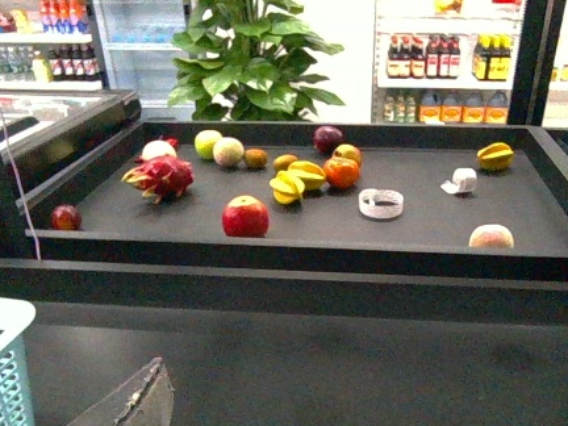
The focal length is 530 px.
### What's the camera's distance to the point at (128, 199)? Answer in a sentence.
The point at (128, 199) has a depth from the camera of 128.4 cm.

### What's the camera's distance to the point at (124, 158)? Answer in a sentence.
The point at (124, 158) has a depth from the camera of 152.2 cm.

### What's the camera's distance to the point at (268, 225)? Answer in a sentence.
The point at (268, 225) has a depth from the camera of 107.7 cm.

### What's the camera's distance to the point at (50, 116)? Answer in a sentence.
The point at (50, 116) has a depth from the camera of 156.6 cm.

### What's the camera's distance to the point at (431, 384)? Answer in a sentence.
The point at (431, 384) has a depth from the camera of 68.0 cm.

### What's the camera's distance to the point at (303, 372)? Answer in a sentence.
The point at (303, 372) has a depth from the camera of 71.9 cm.

